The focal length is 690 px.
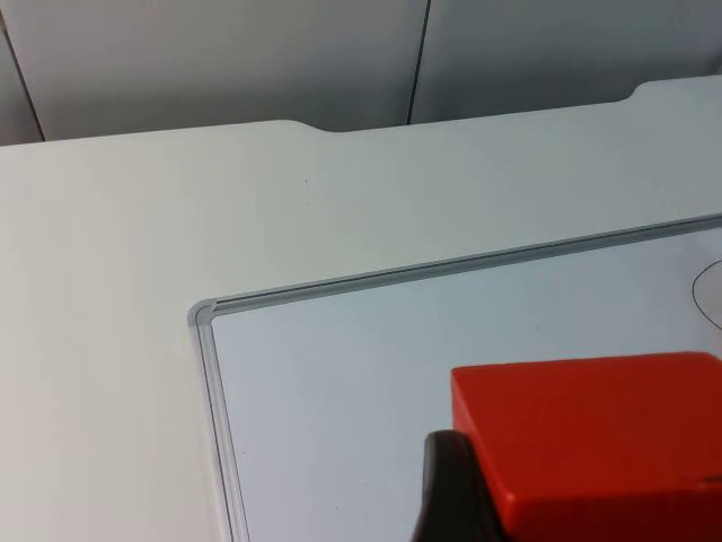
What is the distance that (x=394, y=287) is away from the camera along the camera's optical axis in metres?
0.578

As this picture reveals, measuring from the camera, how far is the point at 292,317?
0.549 meters

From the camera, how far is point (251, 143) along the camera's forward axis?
0.686m

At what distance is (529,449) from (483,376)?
2.6 centimetres

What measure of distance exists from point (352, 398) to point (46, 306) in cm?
24.8

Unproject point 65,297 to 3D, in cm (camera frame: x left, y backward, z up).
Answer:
(23.5, -54.8, -1.1)

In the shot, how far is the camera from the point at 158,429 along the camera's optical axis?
0.482 meters

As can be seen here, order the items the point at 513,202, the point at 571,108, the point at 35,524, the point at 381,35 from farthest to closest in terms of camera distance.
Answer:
the point at 571,108
the point at 381,35
the point at 513,202
the point at 35,524

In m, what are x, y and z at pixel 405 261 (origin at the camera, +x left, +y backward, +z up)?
(-0.036, -0.603, 0.019)

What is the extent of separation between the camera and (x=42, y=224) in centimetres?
59.4

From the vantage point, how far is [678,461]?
0.326ft

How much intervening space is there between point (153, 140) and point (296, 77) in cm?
16.3

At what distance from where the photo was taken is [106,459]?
0.466 m

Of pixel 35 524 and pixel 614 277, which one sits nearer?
pixel 35 524

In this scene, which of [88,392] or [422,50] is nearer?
[88,392]

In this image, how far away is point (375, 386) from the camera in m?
0.515
